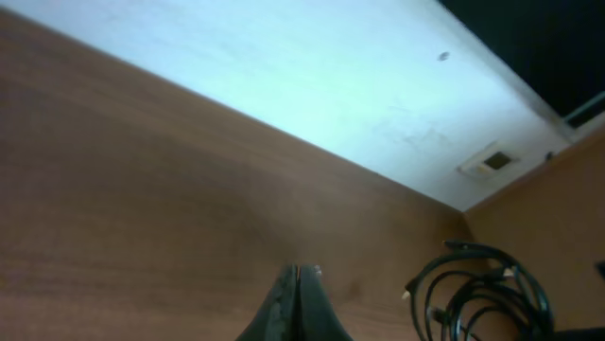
1. Distance of the point at (375, 45) from the lens?
about 23.4 in
2. How far is it from the point at (456, 61) over to the point at (375, 45)?
about 7.2 in
3. Need depth of the point at (52, 316) from the camera.
about 11.6 in
4. What's the depth to the point at (456, 61)?
about 25.1 in
